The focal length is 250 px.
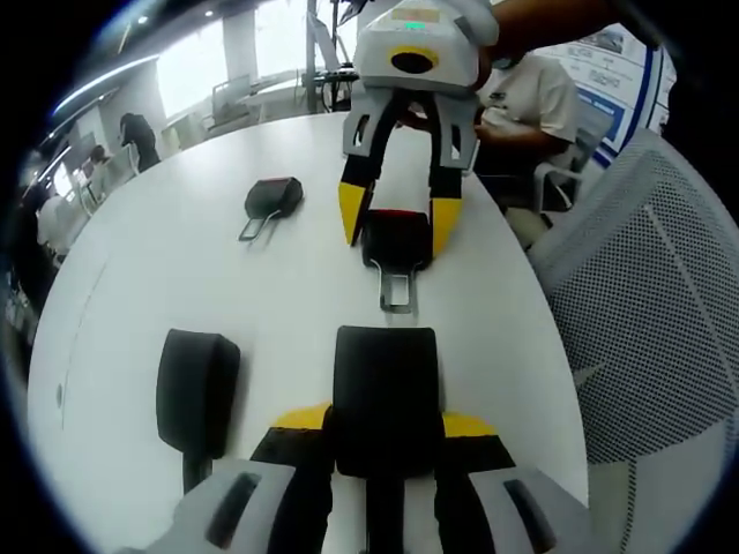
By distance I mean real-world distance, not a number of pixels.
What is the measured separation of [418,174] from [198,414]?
1.033 ft

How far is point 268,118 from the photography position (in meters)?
1.458

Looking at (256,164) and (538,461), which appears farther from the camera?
(256,164)

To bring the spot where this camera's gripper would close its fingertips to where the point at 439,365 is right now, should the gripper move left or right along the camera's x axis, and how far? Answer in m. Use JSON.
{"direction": "right", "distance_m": 0.033}

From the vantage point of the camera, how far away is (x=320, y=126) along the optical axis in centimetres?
40.3

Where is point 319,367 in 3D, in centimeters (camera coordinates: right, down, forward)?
(-3.6, 4.3, 13.8)

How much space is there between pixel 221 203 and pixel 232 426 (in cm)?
25.6

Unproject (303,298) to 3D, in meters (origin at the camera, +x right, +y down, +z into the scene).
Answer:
(-0.054, 0.002, 0.166)

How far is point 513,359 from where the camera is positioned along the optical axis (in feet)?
0.467

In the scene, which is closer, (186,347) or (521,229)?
(186,347)

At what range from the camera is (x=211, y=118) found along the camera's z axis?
1545mm

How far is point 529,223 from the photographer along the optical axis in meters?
1.329

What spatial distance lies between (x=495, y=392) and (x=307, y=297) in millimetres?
141

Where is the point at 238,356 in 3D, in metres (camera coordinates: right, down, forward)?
(-0.089, 0.038, 0.133)

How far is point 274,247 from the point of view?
0.638 ft

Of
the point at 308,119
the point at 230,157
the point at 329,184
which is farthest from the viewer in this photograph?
the point at 308,119

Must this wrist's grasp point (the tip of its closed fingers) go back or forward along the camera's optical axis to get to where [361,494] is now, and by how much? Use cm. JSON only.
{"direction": "back", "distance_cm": 1.9}

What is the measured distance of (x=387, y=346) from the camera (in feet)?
0.357

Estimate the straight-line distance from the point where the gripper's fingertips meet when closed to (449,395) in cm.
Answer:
4.0

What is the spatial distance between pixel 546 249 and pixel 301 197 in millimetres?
254

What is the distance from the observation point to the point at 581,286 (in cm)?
16.1

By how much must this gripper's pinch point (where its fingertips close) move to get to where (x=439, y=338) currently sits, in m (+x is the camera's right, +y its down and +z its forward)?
(0.035, -0.031, 0.036)

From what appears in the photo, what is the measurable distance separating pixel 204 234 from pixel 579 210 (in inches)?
14.89

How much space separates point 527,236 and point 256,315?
1.522m

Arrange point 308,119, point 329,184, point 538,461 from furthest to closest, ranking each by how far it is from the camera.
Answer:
point 308,119
point 329,184
point 538,461

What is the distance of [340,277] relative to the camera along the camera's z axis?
17.7 cm

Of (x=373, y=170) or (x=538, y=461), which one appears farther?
(x=373, y=170)
